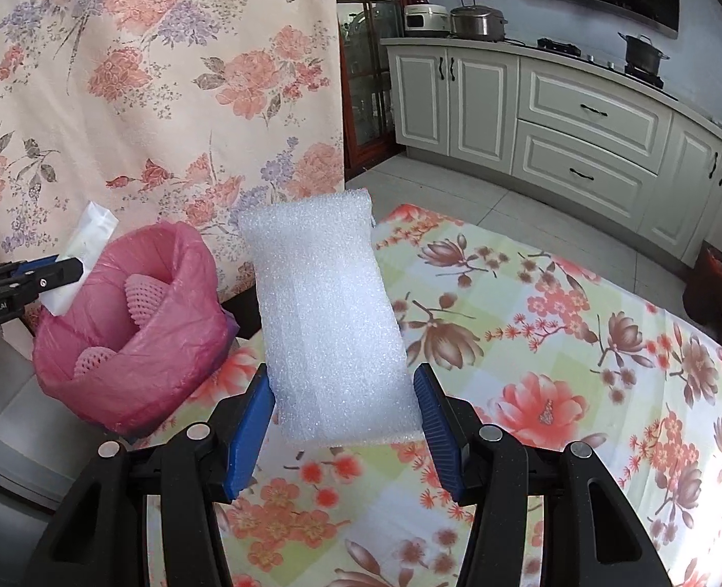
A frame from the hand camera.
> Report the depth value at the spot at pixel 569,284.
~284mm.
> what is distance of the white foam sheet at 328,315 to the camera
~115mm.
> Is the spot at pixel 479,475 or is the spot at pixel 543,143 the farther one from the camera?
The spot at pixel 543,143.
